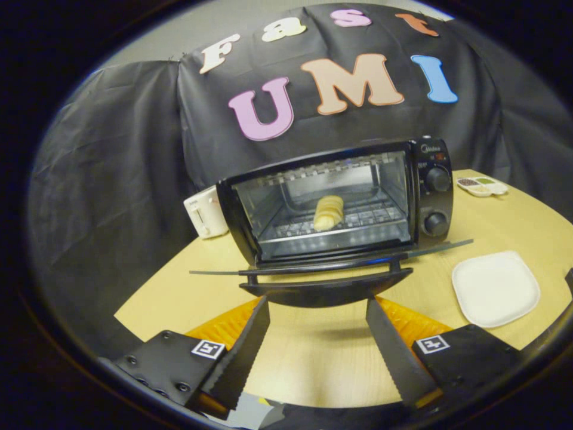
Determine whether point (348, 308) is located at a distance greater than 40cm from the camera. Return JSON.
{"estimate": false}
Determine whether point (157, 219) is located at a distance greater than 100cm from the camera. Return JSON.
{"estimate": false}
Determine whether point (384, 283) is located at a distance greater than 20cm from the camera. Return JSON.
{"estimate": false}
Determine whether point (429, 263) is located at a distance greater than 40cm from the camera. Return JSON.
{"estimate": false}
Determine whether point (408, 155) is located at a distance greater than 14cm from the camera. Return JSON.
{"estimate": true}
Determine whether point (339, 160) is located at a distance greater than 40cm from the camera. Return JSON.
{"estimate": false}
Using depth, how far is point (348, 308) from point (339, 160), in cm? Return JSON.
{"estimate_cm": 22.6}
